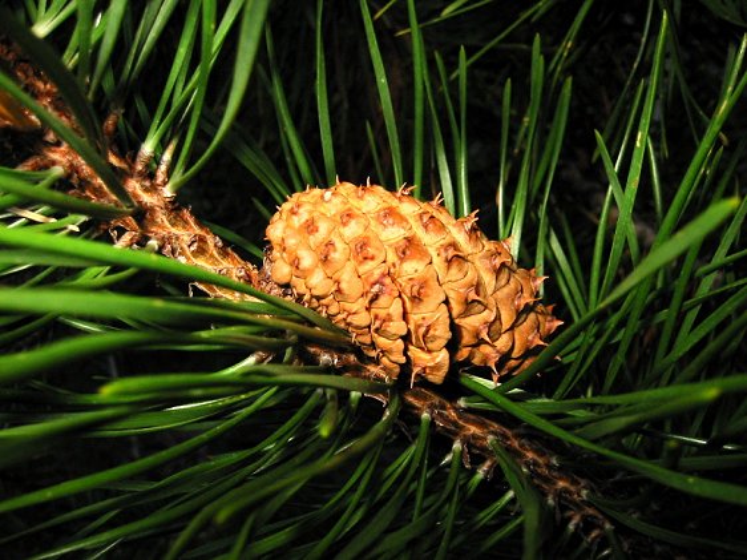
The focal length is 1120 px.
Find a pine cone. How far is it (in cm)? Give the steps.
Pixel: (407, 281)
Edge pixels: (271, 220), (542, 342)
Apparent span = √((542 − 271)² + (342 − 220)²) = 297 px
Real span ≈ 4.7 cm
Depth = focal length × real span ÷ apparent span = 1120 × 4.7 ÷ 297 = 17.7 cm
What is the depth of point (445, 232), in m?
0.180
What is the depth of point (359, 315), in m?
0.175
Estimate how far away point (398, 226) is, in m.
0.176
